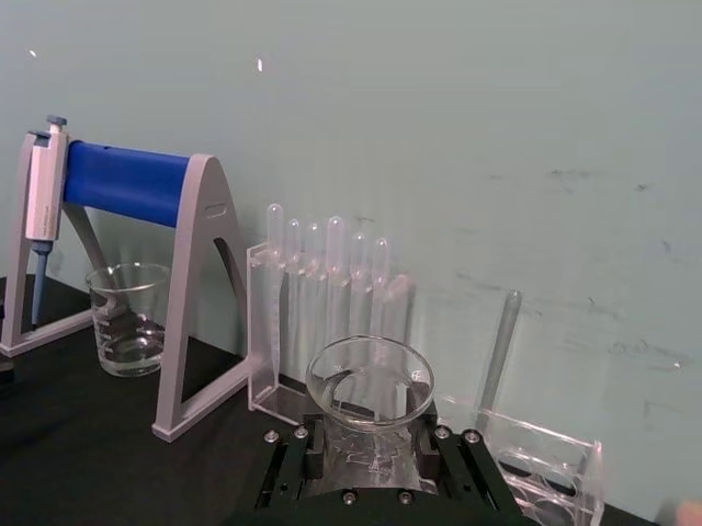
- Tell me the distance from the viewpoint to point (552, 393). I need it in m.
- 0.382 m
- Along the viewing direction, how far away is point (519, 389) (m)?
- 0.396 m
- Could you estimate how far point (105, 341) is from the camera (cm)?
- 49.7 cm
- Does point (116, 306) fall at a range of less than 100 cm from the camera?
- Yep
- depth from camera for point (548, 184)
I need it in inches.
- 13.2 in
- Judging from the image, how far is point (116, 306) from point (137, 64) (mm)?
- 296 mm
